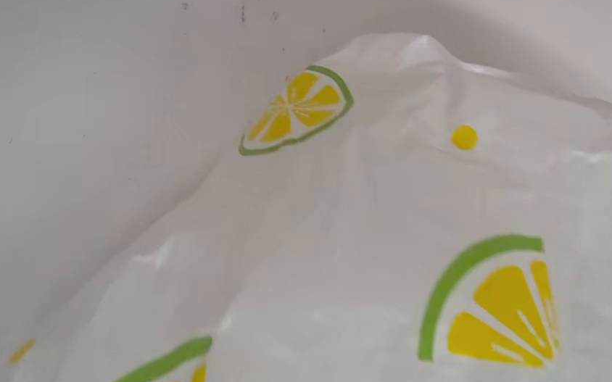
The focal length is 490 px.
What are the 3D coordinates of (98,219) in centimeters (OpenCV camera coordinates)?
(-13.2, 1.9, 31.8)

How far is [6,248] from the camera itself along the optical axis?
30.5 cm

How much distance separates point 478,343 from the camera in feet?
0.617

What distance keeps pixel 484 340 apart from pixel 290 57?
9.75 inches

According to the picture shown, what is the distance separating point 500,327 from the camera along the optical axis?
0.190 metres

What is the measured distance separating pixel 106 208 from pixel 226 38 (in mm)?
143

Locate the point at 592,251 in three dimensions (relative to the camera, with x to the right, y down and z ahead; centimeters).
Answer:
(12.3, 2.4, 20.3)

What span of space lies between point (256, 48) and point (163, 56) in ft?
0.219

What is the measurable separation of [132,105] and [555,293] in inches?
10.97

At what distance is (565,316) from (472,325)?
0.139 ft

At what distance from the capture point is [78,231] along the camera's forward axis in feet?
1.032

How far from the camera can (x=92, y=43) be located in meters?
0.345

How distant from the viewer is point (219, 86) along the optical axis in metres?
0.355

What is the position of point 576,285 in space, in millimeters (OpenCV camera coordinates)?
(114, 37, 201)

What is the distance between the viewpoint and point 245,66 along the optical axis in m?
0.363

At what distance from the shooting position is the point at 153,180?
33.0 cm

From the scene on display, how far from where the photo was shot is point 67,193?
31.9 centimetres
